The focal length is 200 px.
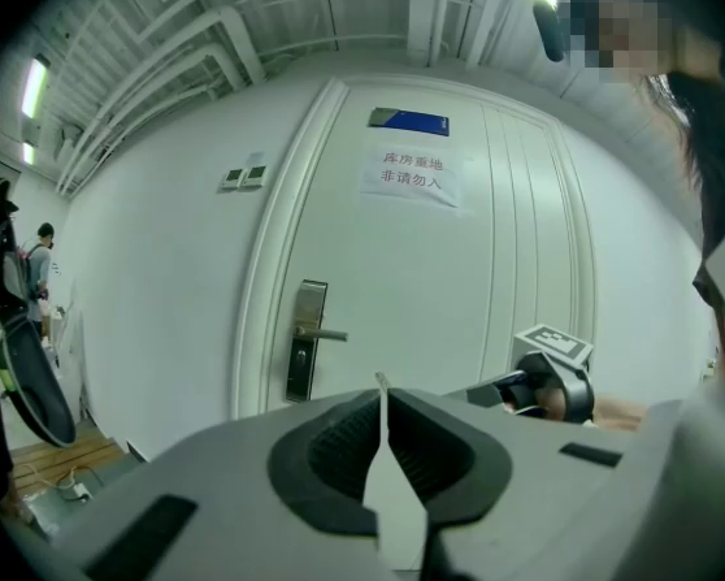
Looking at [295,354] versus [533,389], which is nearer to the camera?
[533,389]

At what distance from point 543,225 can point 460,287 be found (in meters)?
0.388

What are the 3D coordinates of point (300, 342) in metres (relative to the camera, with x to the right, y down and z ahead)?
(-0.163, 0.135, 0.496)

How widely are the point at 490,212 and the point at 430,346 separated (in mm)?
439

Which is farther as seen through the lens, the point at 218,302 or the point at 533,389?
the point at 218,302

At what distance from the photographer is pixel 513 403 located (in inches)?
4.48

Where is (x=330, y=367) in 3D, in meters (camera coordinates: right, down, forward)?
(-0.085, 0.200, 0.492)

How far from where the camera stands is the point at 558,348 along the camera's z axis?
0.402ft

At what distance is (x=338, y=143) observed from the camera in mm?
597

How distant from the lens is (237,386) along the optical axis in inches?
19.30

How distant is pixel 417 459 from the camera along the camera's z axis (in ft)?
0.238

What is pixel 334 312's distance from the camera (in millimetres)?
511

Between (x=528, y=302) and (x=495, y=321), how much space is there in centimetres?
12.5

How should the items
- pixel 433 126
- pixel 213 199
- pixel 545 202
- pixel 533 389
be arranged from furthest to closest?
pixel 213 199 > pixel 433 126 > pixel 545 202 > pixel 533 389

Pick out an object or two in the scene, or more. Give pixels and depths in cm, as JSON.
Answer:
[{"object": "paper sign", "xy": [412, 176], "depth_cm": 54.4}]

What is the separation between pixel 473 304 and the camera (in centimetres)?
47.0

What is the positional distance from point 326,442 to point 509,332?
568mm

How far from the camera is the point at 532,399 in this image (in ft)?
0.366
